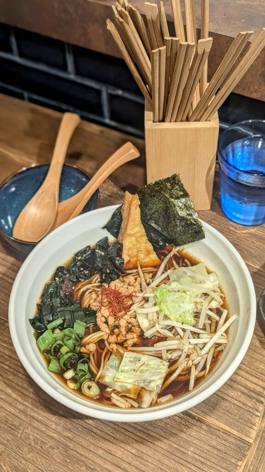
1. How far from the camera would you say the bowl of ramen at pixel (133, 309) is? Reply in plain English.
It's roughly 64.2 centimeters from the lens.
2. Find the distance between the fried tofu slice and the camera. Reply in plain English.
It's roughly 67.1 centimeters from the lens.
3. Determine the physical width of the bowl of ramen at pixel (133, 309). Reply in plain English.
It measures about 22.4 centimeters.
4. the bamboo chopstick at pixel (221, 73), width
Reply in plain English.
1.0 centimeters or so.
5. checking depth order, the wooden spoon at pixel (48, 190) or the bamboo chopstick at pixel (221, 73) nearer the camera? Reply in plain English.
It's the bamboo chopstick.
